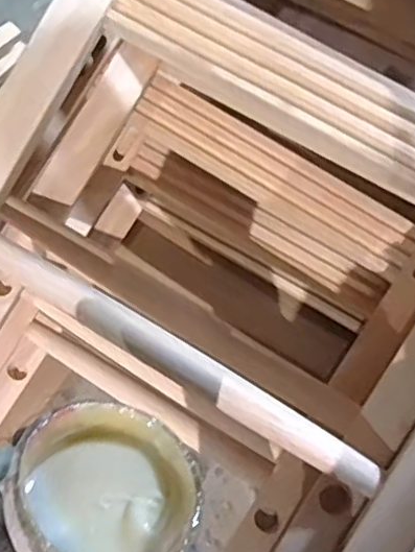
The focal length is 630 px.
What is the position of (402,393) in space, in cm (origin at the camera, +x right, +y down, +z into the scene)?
(12.2, 7.5, 40.2)

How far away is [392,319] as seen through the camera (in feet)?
1.62

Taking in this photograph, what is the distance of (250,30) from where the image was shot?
429 millimetres

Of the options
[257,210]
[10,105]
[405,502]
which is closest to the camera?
[405,502]

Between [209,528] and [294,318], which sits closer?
[294,318]

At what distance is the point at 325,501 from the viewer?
0.40 m

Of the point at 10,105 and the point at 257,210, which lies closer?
the point at 10,105

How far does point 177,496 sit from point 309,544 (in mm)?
162

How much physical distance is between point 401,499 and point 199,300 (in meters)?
0.36

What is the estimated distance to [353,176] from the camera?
53.0 cm

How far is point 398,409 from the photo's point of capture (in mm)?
401

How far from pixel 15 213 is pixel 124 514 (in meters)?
0.26

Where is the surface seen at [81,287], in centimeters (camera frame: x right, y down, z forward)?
(-8.0, 0.7, 40.0)

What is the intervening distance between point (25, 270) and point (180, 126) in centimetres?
20.9

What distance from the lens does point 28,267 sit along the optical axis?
1.332 feet

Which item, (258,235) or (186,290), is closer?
(258,235)

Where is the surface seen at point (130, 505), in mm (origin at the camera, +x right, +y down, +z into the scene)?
(-35, 105, 276)

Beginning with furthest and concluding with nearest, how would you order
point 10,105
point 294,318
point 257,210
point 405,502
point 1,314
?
point 294,318 > point 257,210 > point 1,314 > point 10,105 > point 405,502

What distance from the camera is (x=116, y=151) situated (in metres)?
0.58

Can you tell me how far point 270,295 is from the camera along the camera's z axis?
67.5 cm

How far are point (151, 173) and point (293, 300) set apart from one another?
0.20 meters

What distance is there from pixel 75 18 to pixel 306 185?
8.76 inches

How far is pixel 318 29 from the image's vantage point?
0.74 meters
